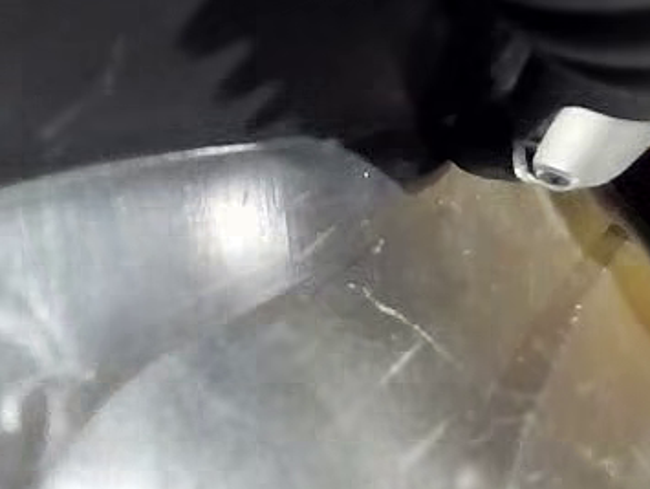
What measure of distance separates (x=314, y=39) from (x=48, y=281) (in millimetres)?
61

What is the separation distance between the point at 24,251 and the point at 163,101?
0.111 ft

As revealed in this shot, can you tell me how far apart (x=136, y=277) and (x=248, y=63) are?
0.04 m

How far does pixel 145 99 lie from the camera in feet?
0.30

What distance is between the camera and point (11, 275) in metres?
0.09

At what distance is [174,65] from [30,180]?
3.1 centimetres

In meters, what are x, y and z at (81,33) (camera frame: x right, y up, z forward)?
(-0.035, 0.030, 0.078)

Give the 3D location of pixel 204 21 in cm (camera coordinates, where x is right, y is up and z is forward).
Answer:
(-1.9, 3.5, 8.6)

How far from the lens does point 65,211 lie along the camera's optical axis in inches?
3.69

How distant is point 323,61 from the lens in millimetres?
100

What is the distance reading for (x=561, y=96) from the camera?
90mm

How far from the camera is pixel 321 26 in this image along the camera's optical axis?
0.314ft

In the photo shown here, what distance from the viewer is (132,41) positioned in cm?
8.3

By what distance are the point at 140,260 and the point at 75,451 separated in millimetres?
33

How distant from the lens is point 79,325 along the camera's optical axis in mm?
96

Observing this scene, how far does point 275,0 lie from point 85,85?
0.03 metres

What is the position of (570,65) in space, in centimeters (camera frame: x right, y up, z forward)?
(3.3, 2.5, 8.1)

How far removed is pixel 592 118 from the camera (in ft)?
0.30
